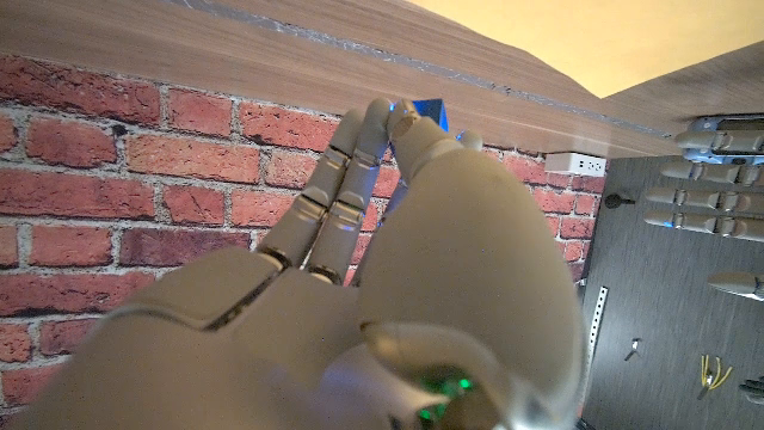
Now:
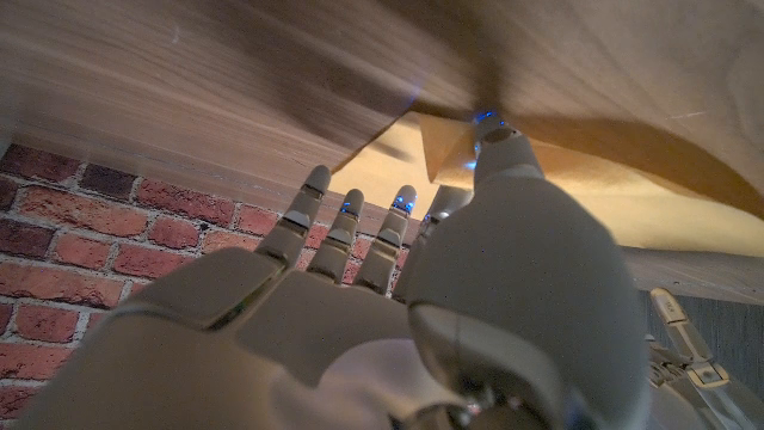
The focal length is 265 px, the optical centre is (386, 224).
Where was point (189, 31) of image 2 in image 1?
out of view
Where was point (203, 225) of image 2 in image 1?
[116, 126]
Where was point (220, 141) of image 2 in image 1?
out of view
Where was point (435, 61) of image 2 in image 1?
out of view
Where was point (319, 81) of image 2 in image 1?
out of view
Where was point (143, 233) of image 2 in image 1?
[17, 149]
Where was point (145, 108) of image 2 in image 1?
out of view
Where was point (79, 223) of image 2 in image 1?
out of view
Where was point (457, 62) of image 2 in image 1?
out of view
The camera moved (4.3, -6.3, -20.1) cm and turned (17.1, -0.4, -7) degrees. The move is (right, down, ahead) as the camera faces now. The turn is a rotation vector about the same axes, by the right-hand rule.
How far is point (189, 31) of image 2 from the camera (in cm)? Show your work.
Same point in image 1: out of view, so can't triangulate
Estimated depth ~ 12.1 cm
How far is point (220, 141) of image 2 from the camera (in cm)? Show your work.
Same point in image 1: out of view, so can't triangulate
Estimated depth ~ 25.8 cm
